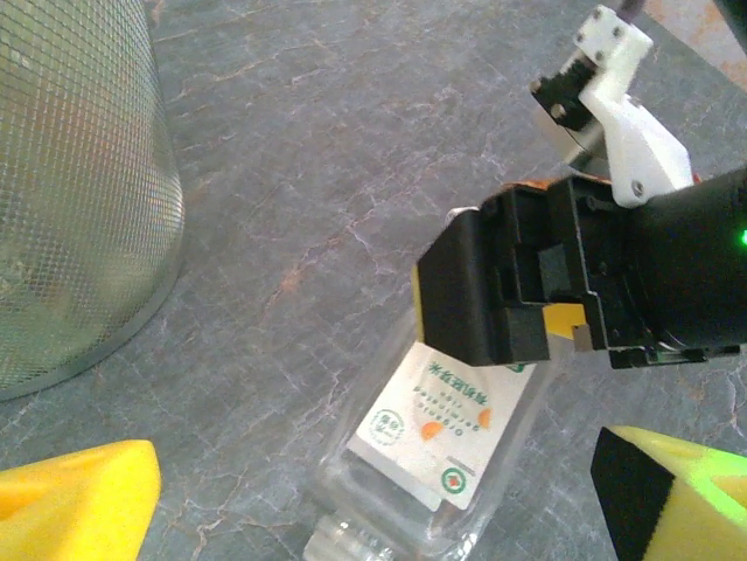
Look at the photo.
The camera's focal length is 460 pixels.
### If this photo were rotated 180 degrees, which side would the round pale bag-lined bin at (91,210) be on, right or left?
right

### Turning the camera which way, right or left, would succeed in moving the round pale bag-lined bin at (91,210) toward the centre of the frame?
left

